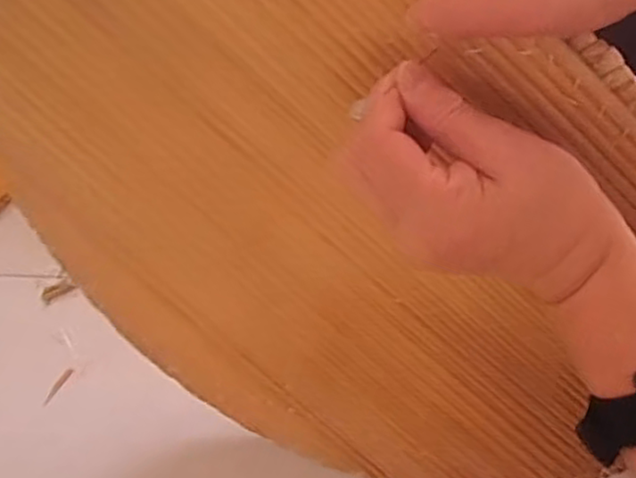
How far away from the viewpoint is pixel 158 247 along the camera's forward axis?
22.64 inches

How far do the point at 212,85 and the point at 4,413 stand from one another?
57.6 cm

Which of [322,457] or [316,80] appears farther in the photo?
[322,457]

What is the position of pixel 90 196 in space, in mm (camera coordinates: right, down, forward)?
(-171, -35, 583)

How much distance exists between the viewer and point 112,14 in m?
0.402

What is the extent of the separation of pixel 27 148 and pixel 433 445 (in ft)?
1.329

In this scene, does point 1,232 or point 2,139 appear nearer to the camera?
point 2,139

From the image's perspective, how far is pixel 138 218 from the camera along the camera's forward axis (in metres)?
0.561

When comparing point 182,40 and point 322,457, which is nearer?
point 182,40

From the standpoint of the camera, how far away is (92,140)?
52.0cm

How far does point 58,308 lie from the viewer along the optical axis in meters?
0.865

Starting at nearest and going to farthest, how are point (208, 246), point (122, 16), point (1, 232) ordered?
point (122, 16), point (208, 246), point (1, 232)

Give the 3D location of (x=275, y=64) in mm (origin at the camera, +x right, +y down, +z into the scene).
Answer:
(-20, -90, 364)

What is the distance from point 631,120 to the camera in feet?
0.923

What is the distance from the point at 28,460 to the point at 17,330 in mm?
144

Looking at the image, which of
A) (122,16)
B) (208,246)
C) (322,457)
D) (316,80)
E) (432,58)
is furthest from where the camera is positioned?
(322,457)

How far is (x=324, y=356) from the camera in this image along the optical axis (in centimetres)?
57.5

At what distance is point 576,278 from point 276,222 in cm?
25.0

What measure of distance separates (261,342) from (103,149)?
0.659 feet

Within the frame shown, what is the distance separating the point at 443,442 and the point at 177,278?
0.853 feet

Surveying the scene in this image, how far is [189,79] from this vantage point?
41.3cm

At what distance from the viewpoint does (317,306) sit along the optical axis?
52.8 centimetres

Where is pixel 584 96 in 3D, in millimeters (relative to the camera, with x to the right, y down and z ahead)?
(116, -62, 281)
